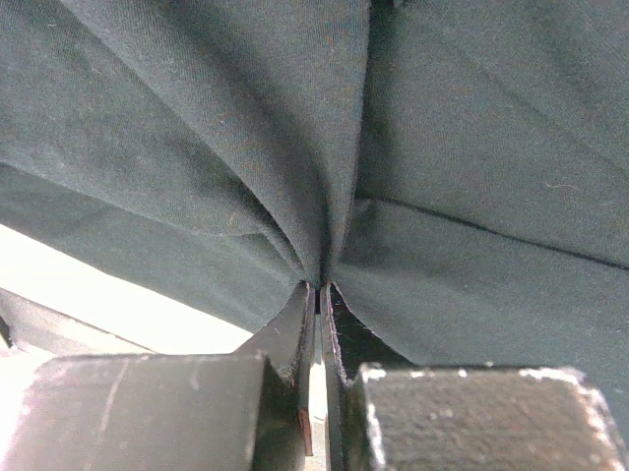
Can you tell me whether pixel <473, 141> or pixel <234, 339> is closer to the camera?
Answer: pixel <473, 141>
Which of these is closer to the viewer: pixel <173, 243> or the black cloth located at <471, 147>?
Answer: the black cloth located at <471, 147>
Quick one: depth of pixel <351, 282>?
Answer: about 0.174m
Pixel <98, 59>: less than 0.073m from camera?
Answer: no
Let me know the depth of pixel <127, 416>.
Answer: about 0.031m
How far apart are the black cloth located at <471, 147> and pixel <473, 141> in real space, point to point?
Answer: about 0.002m
Need depth of pixel <128, 273> from the camera.
Answer: about 0.221m
